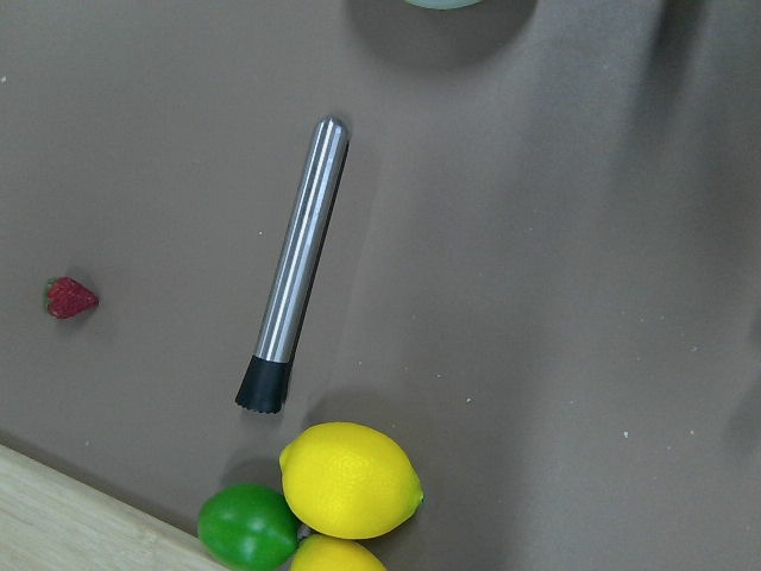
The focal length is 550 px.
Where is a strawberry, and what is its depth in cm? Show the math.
Location: (67, 297)
Endpoints: (71, 278), (71, 315)
Size in the image = 315 - 278 = 37 px
Real size ≈ 2.8 cm
Distance from the camera = focal length * real size / size in the image = 550 * 2.8 / 37 = 41.6 cm
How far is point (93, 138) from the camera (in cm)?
44.6
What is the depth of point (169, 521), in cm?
41.0
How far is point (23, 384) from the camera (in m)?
0.450
